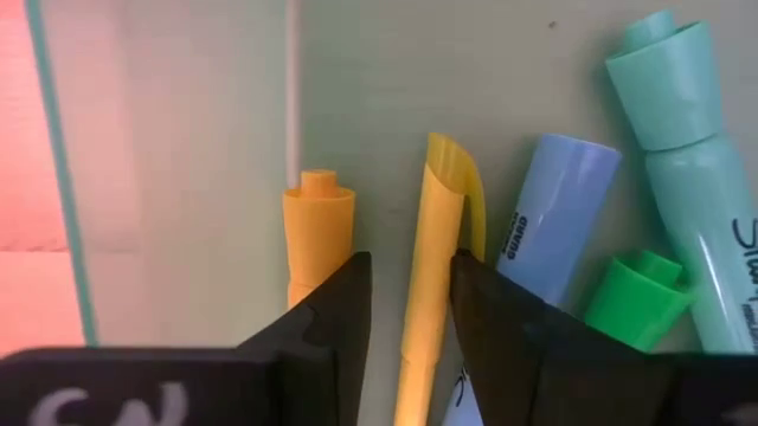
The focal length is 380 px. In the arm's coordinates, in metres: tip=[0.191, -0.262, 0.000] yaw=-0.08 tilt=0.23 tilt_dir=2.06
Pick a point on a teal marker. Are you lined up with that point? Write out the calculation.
Teal marker: at (665, 76)
Going straight down, the gripper lands at: (412, 275)
Offset right in the image ≈ 0.051 m
Offset up in the image ≈ 0.050 m
Image right, in the arm's axes = (cos(yaw), sin(yaw)) = (cos(-0.08), sin(-0.08)) = (0.997, -0.080)
Image up, in the arm's axes = (-sin(yaw), cos(yaw)) = (0.080, 0.997)
Move = offset right × image right + offset up × image up = 0.051 × (0.997, -0.080) + 0.050 × (0.080, 0.997) = (0.055, 0.046) m
New position = tip + move = (0.191, -0.262) + (0.055, 0.046) = (0.246, -0.216) m
Length of the move = √(0.055² + 0.046²) = 0.072 m
Lined up (within 0.02 m)? 0.072 ≥ 0.02, so no
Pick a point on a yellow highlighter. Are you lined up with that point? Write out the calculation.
Yellow highlighter: at (451, 173)
Going straight down, the gripper lands at: (412, 275)
Offset right in the image ≈ 0.009 m
Offset up in the image ≈ 0.030 m
Image right, in the arm's axes = (cos(yaw), sin(yaw)) = (cos(-0.08), sin(-0.08)) = (0.997, -0.080)
Image up, in the arm's axes = (-sin(yaw), cos(yaw)) = (0.080, 0.997)
Move = offset right × image right + offset up × image up = 0.009 × (0.997, -0.080) + 0.030 × (0.080, 0.997) = (0.011, 0.029) m
New position = tip + move = (0.191, -0.262) + (0.011, 0.029) = (0.202, -0.233) m
Length of the move = √(0.011² + 0.029²) = 0.031 m
Lined up (within 0.02 m)? 0.031 ≥ 0.02, so no
